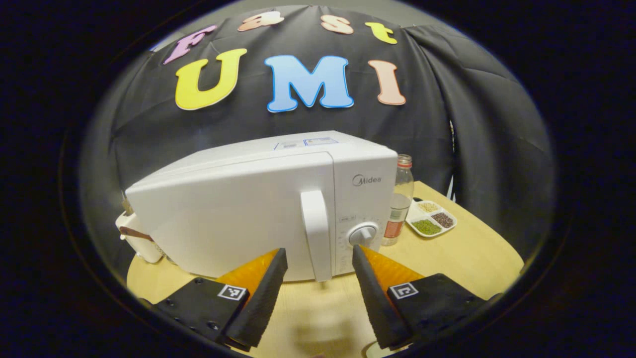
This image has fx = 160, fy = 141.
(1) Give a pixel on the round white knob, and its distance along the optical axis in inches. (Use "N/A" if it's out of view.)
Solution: (x=362, y=234), 6.9 inches
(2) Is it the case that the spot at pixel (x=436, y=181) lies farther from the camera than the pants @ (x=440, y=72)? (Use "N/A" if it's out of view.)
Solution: N/A
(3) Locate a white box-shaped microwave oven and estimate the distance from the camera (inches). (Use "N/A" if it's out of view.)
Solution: (x=258, y=209), 5.9 inches
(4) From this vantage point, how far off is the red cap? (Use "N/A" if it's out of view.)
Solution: 9.8 inches
